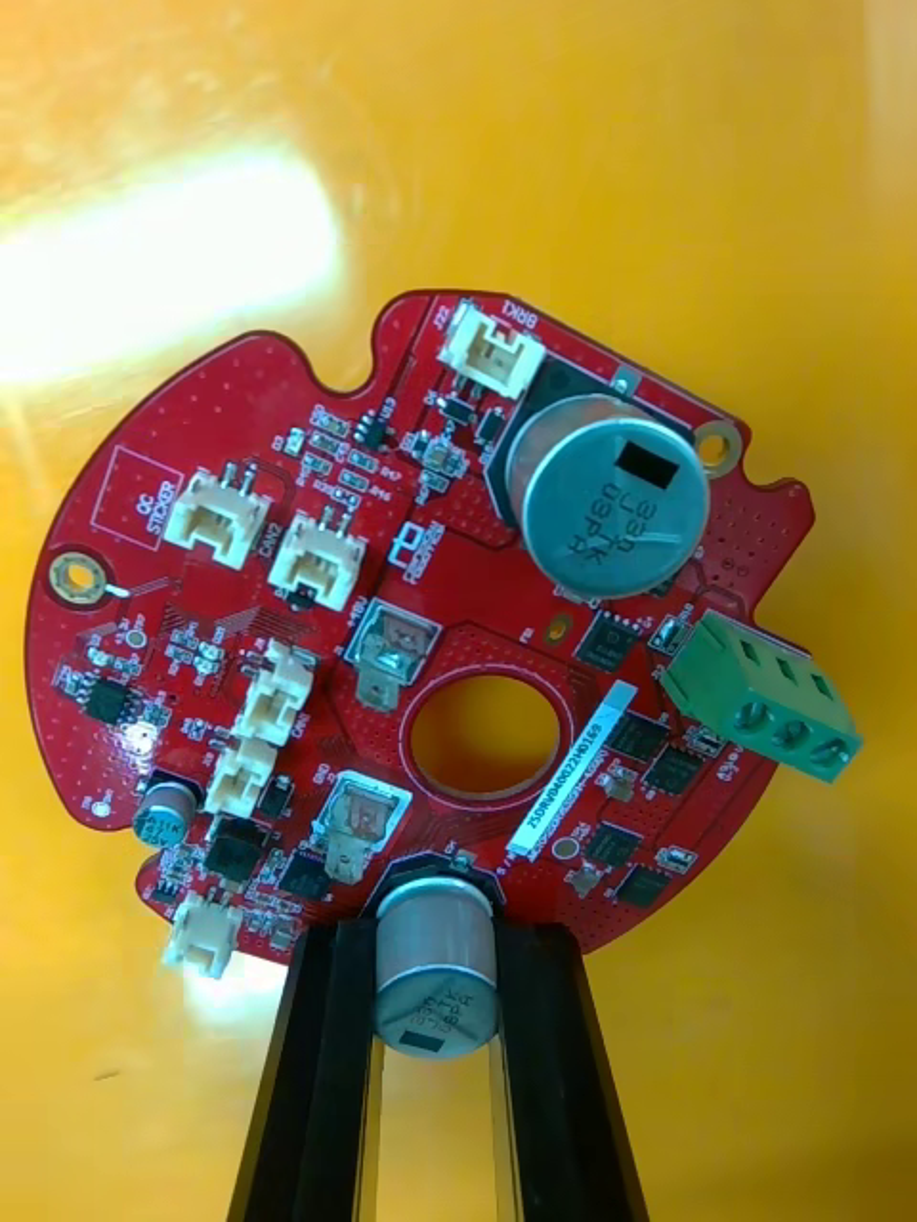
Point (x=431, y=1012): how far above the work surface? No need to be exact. Its height is 28 mm.
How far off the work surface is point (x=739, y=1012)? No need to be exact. Its height is 0 mm.
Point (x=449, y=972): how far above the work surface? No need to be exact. Its height is 27 mm.
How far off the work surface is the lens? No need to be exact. It's 103 mm up.
